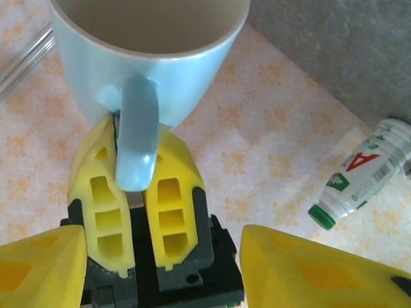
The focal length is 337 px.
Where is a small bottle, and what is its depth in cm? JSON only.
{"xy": [365, 173], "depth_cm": 49.8}
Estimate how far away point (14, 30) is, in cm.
67.2
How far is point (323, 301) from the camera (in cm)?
5.6
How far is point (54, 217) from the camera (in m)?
0.707
